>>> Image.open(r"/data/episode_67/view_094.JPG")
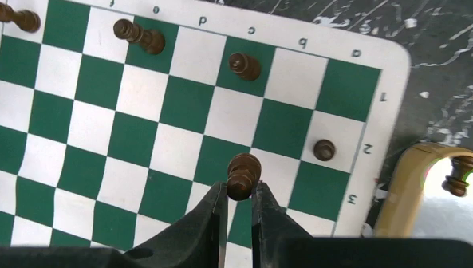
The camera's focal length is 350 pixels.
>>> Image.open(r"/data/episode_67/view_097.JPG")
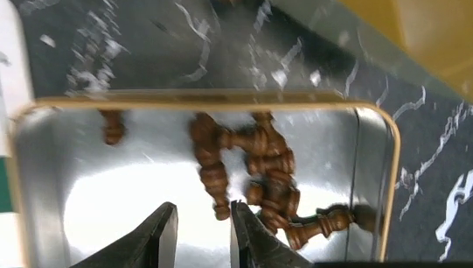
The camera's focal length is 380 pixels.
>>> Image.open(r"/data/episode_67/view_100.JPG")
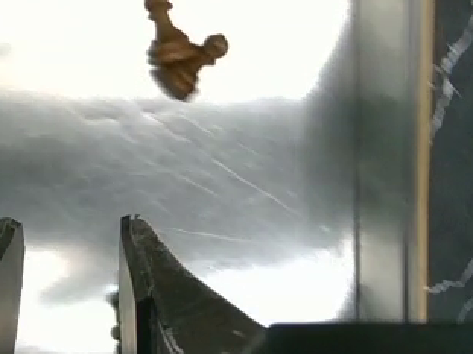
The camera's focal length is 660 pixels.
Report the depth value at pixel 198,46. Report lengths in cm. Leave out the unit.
23.7

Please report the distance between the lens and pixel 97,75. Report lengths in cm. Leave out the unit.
24.2

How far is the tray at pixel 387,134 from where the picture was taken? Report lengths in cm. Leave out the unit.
25.1

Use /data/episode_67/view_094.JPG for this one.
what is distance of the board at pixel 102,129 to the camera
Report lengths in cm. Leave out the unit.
27.9

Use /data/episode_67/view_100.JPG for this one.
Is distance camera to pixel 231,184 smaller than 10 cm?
Nope

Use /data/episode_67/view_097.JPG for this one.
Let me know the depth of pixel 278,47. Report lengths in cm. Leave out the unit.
22.3

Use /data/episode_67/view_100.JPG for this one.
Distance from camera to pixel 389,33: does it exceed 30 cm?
Nope

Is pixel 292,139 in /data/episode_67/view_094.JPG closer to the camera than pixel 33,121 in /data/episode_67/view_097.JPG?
Nope

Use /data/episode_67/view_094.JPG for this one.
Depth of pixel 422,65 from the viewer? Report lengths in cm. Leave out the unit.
22.6

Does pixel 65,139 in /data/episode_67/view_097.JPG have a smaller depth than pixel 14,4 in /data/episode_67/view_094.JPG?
Yep

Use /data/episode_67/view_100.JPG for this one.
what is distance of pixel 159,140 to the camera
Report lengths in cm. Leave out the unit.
25.2

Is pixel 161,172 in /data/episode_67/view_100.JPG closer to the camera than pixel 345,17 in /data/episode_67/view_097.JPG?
Nope

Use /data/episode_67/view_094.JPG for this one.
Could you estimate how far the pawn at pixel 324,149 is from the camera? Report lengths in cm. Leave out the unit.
23.6

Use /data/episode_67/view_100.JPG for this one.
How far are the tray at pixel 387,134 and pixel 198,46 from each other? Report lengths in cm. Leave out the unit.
7.5

